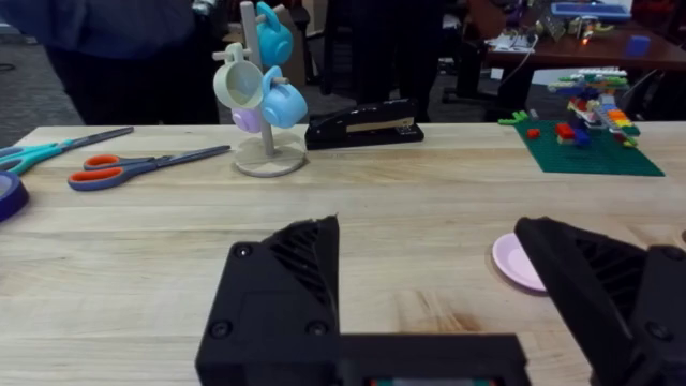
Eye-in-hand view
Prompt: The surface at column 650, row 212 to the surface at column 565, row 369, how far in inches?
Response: Approximately 10.9 in

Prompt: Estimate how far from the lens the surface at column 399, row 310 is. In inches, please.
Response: Approximately 13.9 in

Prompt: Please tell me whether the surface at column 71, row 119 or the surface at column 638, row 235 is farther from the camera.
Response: The surface at column 71, row 119

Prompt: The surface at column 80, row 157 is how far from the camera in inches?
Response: Approximately 22.5 in

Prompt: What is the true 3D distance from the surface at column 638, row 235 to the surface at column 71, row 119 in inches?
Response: Approximately 101.7 in

